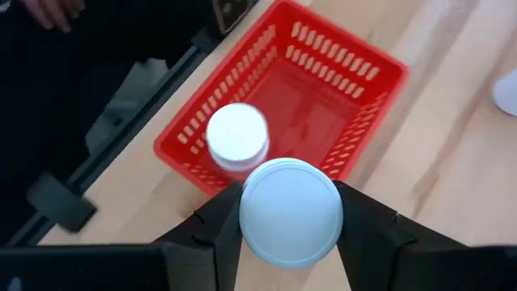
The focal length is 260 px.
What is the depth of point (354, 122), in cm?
22.2
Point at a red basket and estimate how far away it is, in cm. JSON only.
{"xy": [300, 69], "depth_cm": 24.2}
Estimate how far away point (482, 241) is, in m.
0.206
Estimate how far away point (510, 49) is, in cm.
25.4
